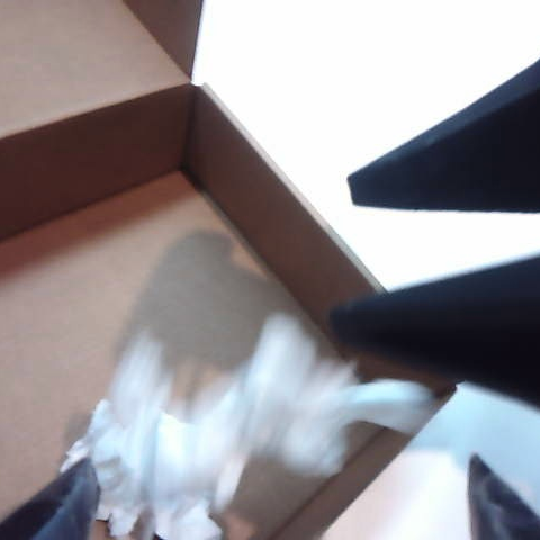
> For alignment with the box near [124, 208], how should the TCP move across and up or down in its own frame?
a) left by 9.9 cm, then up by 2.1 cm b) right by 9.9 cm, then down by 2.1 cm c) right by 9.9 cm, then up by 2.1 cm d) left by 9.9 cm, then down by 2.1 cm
d
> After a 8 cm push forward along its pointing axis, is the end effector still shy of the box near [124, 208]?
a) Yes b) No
a
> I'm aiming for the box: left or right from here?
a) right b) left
b
